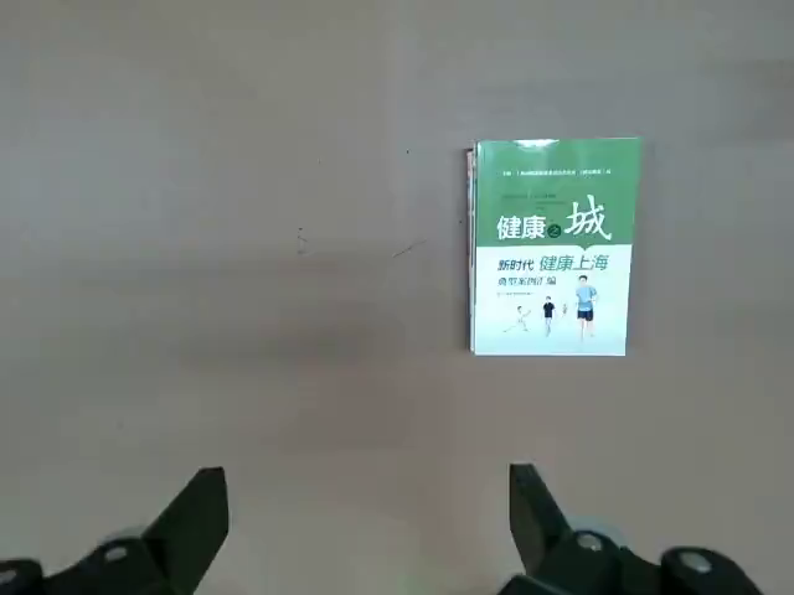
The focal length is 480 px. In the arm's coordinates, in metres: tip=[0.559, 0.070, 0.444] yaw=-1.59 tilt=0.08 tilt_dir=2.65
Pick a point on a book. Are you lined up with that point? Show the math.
Book: pixel (552, 201)
Where the gripper would land: (406, 276)
Error right in the image ≈ 0.159 m
Error up in the image ≈ 0.088 m
Image right, in the arm's axes = (cos(yaw), sin(yaw)) = (cos(-1.59), sin(-1.59)) = (-0.019, -1.000)
Image up, in the arm's axes = (-sin(yaw), cos(yaw)) = (1.000, -0.019)
Move = error right × image right + error up × image up = 0.159 × (-0.019, -1.000) + 0.088 × (1.000, -0.019) = (0.085, -0.161) m
Target = tip + move = (0.559, 0.070) + (0.085, -0.161) = (0.644, -0.091) m
Length of the move = √(0.085² + (-0.161)²) = 0.182 m
Lined up (within 0.02 m)? 0.182 ≥ 0.02, so no
